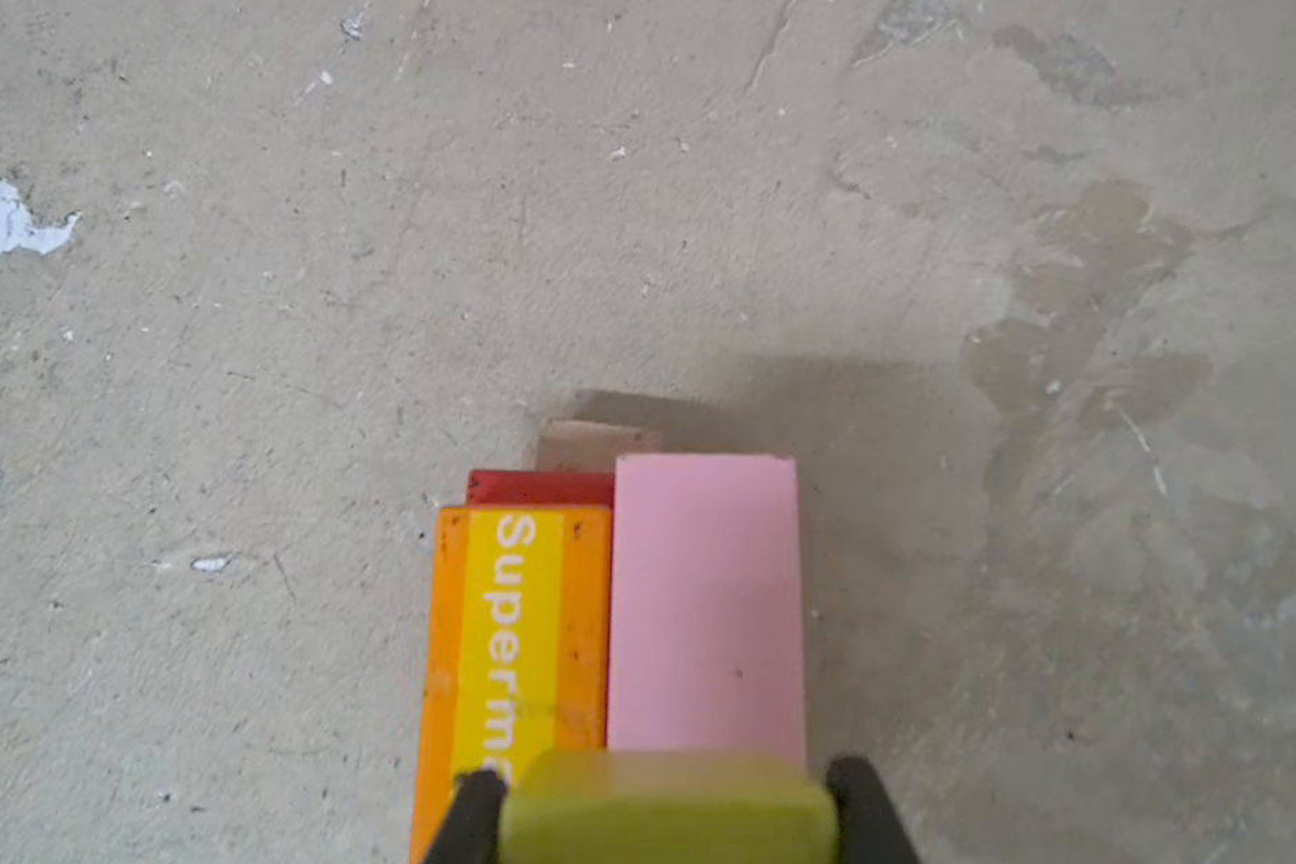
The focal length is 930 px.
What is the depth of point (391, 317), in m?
0.211
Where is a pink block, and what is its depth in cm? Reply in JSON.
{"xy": [709, 570], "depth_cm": 14.4}
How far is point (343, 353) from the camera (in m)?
0.209
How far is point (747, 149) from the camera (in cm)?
21.8
